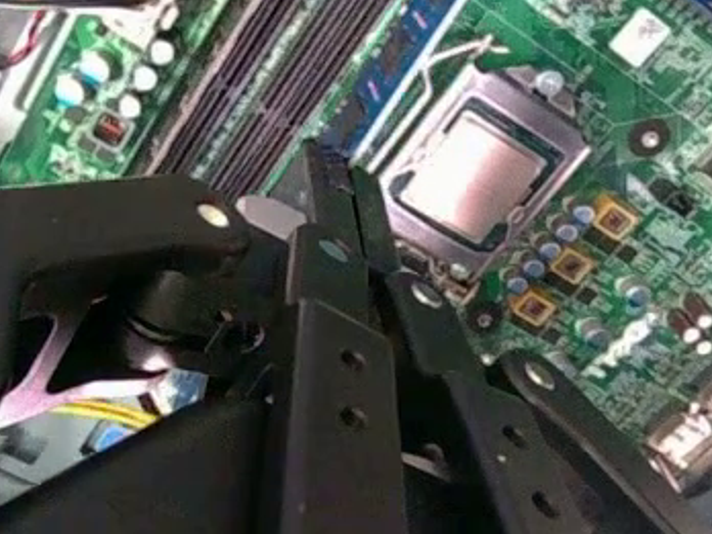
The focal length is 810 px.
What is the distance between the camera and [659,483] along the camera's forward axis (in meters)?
0.116

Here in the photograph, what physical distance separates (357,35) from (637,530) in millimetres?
151

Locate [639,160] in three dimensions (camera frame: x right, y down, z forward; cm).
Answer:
(8.3, -3.2, 24.8)

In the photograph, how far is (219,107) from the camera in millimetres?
219

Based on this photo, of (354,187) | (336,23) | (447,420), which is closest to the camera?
(447,420)

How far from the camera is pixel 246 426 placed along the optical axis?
87 mm

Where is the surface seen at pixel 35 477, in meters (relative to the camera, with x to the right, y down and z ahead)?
(-0.124, 0.082, 0.304)

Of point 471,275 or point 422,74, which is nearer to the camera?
point 422,74

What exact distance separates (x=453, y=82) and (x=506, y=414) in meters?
0.140

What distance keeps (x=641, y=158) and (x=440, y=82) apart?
2.62 inches

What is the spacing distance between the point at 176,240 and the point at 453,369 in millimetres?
43

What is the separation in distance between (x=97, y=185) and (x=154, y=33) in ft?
0.357

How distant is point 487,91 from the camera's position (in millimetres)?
226

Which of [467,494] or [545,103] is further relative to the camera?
[545,103]

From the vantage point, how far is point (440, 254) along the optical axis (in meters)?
0.253

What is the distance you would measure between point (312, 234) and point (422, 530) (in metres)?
0.055

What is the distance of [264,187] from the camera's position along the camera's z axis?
0.239 meters

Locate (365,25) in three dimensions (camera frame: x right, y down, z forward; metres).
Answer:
(0.002, -0.065, 0.218)

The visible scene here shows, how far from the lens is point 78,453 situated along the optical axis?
0.982 feet

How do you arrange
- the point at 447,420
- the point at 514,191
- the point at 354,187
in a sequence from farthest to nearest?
1. the point at 514,191
2. the point at 354,187
3. the point at 447,420

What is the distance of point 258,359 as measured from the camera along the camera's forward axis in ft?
0.341

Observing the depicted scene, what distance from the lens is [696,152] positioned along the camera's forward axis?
0.248m

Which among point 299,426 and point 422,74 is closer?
point 299,426
